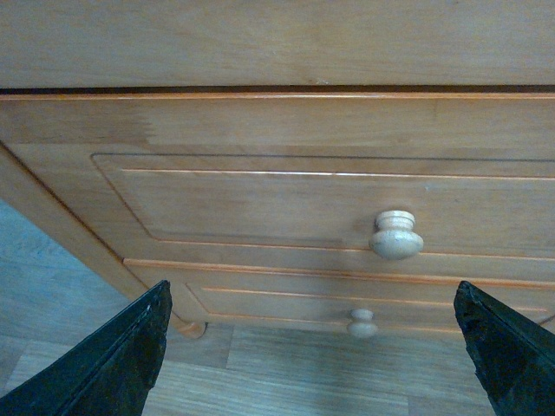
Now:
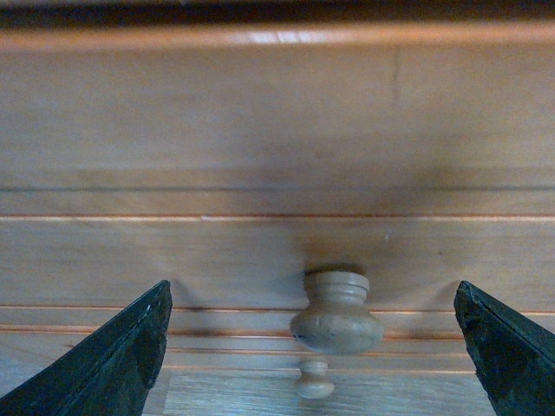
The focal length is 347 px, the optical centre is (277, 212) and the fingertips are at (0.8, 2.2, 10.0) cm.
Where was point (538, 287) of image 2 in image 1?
[518, 230]
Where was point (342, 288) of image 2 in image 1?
[400, 219]
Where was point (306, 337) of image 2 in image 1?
[381, 243]
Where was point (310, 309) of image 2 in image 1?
[382, 229]
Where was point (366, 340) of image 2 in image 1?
[414, 245]
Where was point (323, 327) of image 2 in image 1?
[391, 236]
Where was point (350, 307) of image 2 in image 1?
[405, 228]
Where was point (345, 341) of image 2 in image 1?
[403, 244]
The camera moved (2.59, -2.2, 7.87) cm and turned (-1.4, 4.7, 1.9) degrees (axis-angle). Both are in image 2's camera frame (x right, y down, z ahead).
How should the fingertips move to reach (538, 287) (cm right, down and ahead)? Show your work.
Same point in image 1: (518, 230)
Lens distortion: small
Corrected for the turn = (518, 230) rotated by (1.4, -4.7, -1.9) degrees = (478, 214)
Parallax in y = 214 - 287 = -73 px
Pixels from centre = 214 - 212 = 2 px
Depth = (focal length * move down - pixels from centre * move ahead) / parallax = (347 * (-2.2) - 2 * 7.87) / (-73) = (-763.4 - 15.74) / (-73) = -779.14 / (-73) = 10.7 cm
Right of the camera = (x - centre x) * depth / focal length = (538 - 277) * 10.7 / 347 = 8.0 cm
Down from the camera = (y - centre y) * depth / focal length = (287 - 212) * 10.7 / 347 = 2.3 cm
From the fingertips = (right, down, depth) - fingertips = (8.0, 2.3, 10.7) - (0.8, 2.2, 10.0) = (7.2, 0.1, 0.7) cm
Between the fingers? no
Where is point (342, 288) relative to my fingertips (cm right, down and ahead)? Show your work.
Same point in image 1: (400, 219)
Lens distortion: small
Corrected for the turn = (400, 219) rotated by (1.4, -4.7, -1.9) degrees = (369, 207)
Parallax in y = 207 - 288 = -81 px
Pixels from centre = 207 - 212 = -5 px
Depth = (focal length * move down - pixels from centre * move ahead) / parallax = (347 * (-2.2) - (-5) * 7.87) / (-81) = (-763.4 - (-39.35)) / (-81) = -724.05 / (-81) = 8.9 cm
Right of the camera = (x - centre x) * depth / focal length = (342 - 277) * 8.9 / 347 = 1.7 cm
Down from the camera = (y - centre y) * depth / focal length = (288 - 212) * 8.9 / 347 = 1.9 cm
From the fingertips = (right, down, depth) - fingertips = (1.7, 1.9, 8.9) - (0.8, 2.2, 10.0) = (0.9, -0.3, -1.1) cm
Between the fingers? yes
